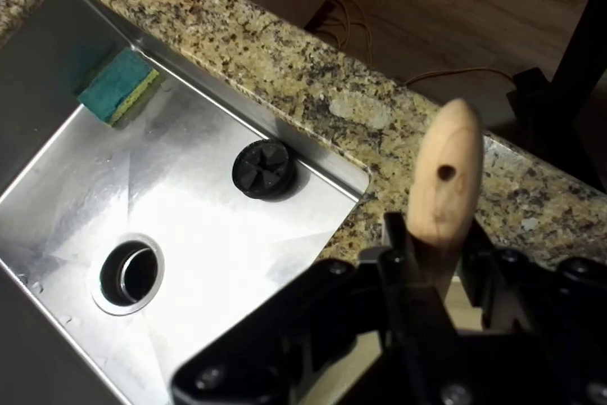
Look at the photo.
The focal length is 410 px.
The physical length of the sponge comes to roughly 110mm.
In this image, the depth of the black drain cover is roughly 545mm.
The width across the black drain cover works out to 87mm.
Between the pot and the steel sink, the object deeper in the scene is the steel sink.
